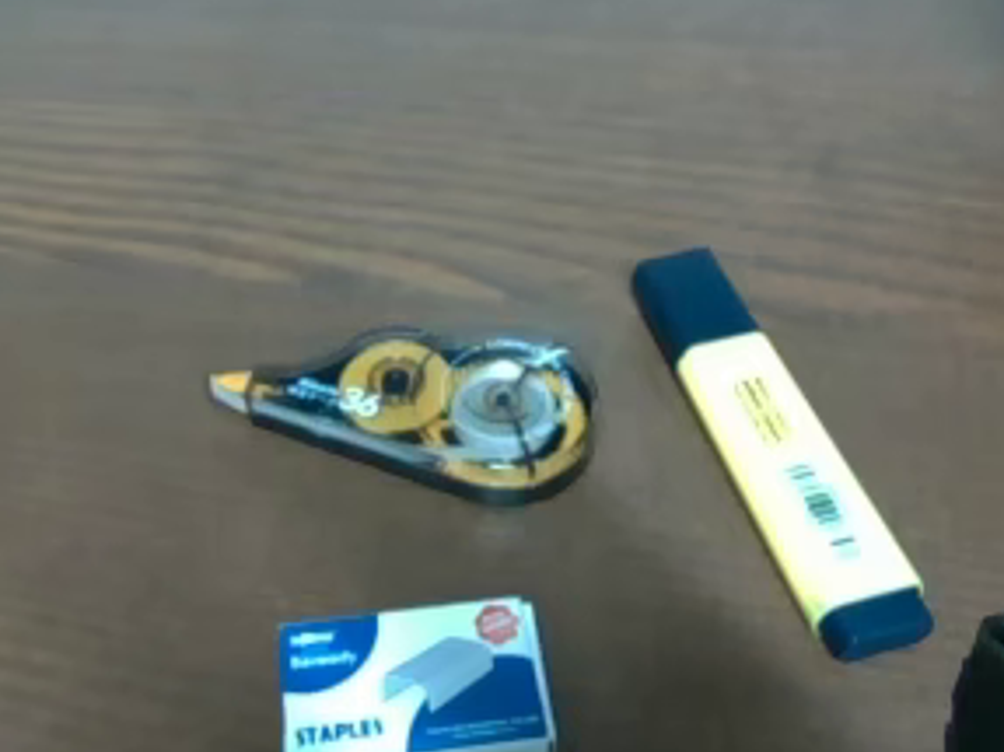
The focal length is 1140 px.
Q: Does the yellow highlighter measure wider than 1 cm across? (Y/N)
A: Y
